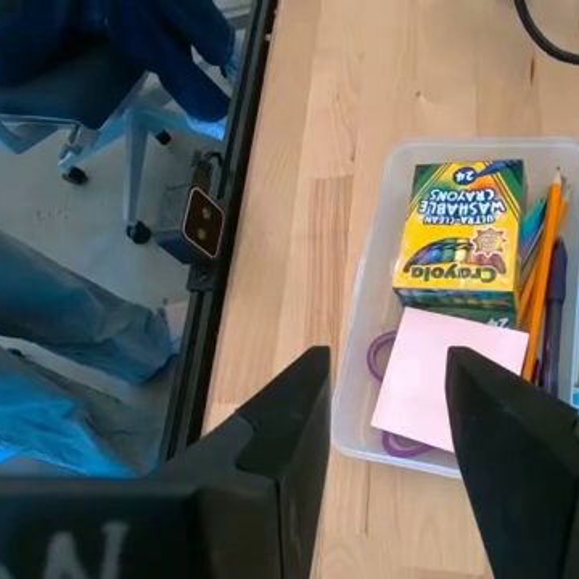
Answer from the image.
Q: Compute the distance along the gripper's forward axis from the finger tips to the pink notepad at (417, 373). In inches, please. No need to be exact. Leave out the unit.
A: 7
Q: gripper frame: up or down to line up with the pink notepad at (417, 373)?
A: down
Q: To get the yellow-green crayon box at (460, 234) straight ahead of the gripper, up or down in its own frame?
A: down
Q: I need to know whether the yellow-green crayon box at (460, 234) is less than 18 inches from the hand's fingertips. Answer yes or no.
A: yes
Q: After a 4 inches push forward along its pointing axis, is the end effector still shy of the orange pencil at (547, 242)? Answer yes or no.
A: yes
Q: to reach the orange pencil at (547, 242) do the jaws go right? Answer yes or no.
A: yes
